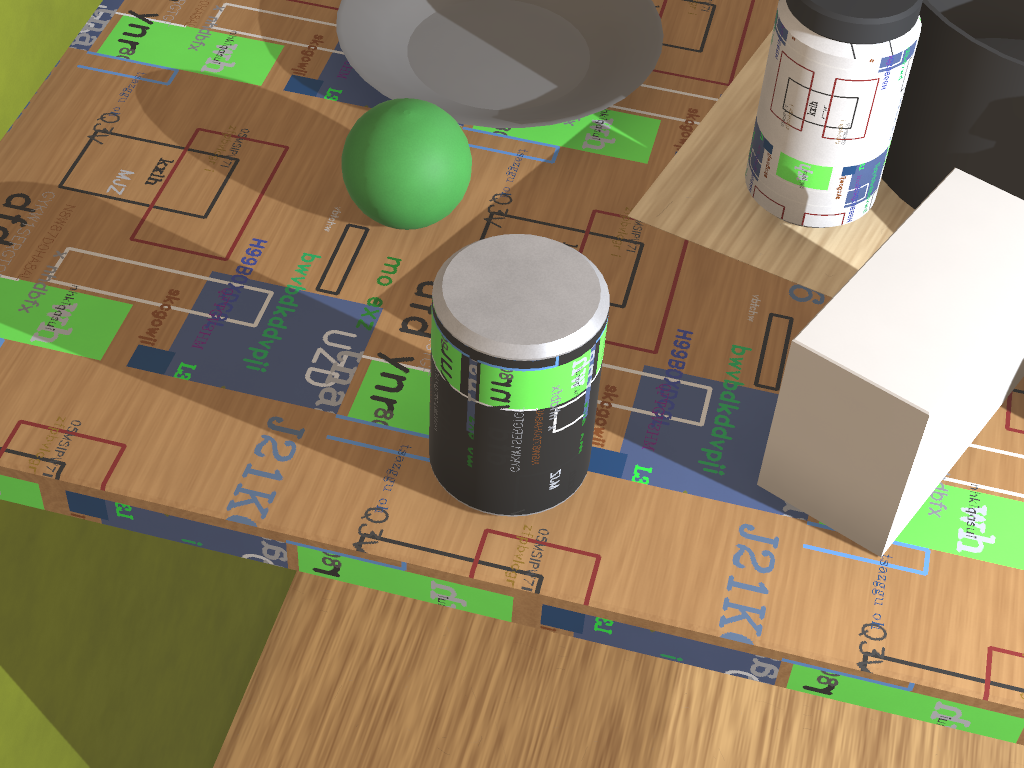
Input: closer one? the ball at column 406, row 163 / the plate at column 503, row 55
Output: The ball.
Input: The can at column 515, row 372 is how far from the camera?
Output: 27.4 inches.
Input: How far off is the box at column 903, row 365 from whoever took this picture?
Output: 28.0 inches.
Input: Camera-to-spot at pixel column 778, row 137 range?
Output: 34.5 inches.
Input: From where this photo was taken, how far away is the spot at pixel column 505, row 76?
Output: 38.6 inches.
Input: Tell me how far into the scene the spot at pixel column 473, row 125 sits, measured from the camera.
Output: 36.2 inches.
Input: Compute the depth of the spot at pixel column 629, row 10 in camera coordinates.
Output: 39.7 inches.
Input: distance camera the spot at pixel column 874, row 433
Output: 28.4 inches.
